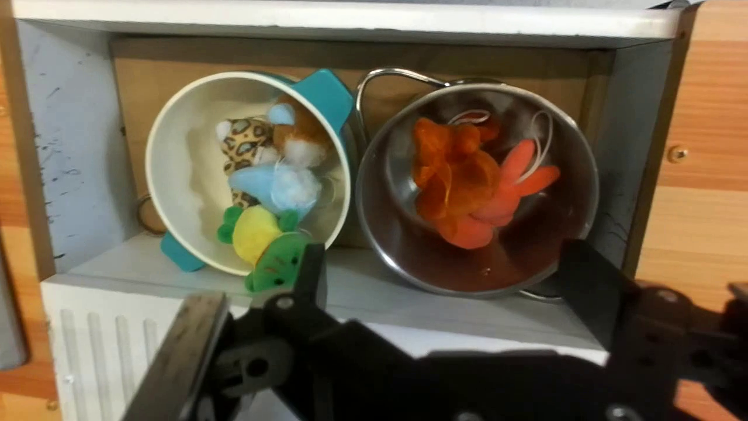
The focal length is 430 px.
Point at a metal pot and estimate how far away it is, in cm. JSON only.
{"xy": [487, 272], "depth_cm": 26.5}
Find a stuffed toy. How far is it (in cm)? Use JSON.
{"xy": [245, 133], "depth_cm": 27.3}
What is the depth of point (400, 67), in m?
0.280
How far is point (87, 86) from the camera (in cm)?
28.1
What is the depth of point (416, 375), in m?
0.080
